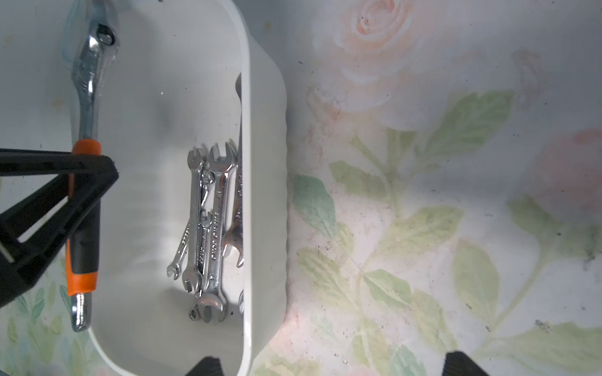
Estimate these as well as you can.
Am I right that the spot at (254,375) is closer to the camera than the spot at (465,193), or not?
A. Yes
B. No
B

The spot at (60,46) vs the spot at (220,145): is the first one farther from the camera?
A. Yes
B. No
A

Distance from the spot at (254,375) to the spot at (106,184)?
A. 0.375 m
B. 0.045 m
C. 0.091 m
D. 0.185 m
D

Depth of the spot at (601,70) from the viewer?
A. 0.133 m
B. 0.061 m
A

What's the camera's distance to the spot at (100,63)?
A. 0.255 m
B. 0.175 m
B

